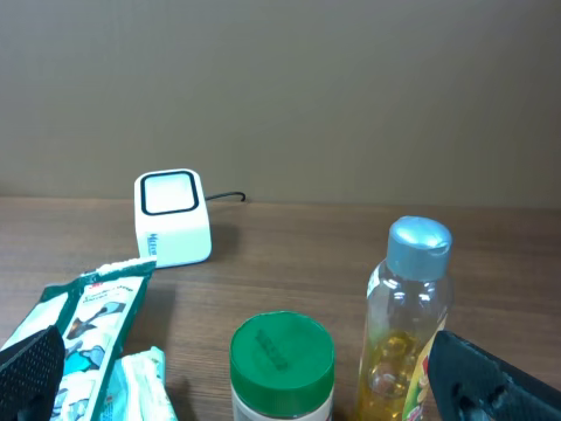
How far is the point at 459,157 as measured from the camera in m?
0.583

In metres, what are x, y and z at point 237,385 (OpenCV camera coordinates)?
(-0.026, 0.104, 0.224)

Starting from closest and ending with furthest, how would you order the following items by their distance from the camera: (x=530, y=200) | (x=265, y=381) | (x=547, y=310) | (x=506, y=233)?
(x=265, y=381), (x=547, y=310), (x=506, y=233), (x=530, y=200)

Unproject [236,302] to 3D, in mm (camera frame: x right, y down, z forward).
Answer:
(-48, 98, 402)

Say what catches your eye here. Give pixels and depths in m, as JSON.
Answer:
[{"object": "green flat packet", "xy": [92, 316], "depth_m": 0.318}, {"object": "green-lidded jar", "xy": [282, 356], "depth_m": 0.226}, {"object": "white barcode scanner", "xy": [171, 216], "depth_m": 0.452}, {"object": "oil bottle", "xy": [404, 316], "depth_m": 0.208}]

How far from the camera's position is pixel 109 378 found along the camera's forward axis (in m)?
0.263

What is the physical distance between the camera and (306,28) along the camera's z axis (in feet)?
1.706

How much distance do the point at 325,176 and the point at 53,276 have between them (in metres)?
0.412

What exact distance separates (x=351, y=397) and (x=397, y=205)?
1.248 feet

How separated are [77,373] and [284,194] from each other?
42.7cm

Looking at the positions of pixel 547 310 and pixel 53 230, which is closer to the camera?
pixel 547 310

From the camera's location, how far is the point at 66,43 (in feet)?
1.799

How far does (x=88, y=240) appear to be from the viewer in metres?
0.520

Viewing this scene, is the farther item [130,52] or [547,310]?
[130,52]

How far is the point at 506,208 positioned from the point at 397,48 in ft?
0.973

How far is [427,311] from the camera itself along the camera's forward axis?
0.678 ft

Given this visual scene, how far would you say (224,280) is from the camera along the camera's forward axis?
439 millimetres

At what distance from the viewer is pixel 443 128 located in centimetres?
56.6
